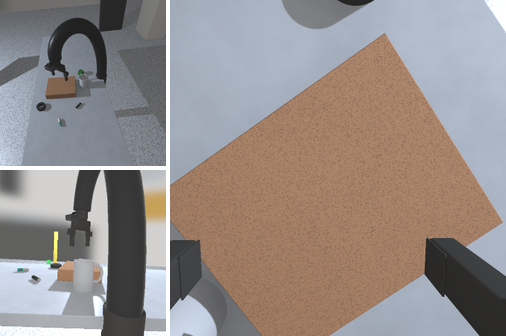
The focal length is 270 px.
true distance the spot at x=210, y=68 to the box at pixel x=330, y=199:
0.157 m
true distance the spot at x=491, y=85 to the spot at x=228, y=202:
0.253 m
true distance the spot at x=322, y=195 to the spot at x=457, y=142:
0.142 m
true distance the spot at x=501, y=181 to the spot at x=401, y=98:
0.141 m
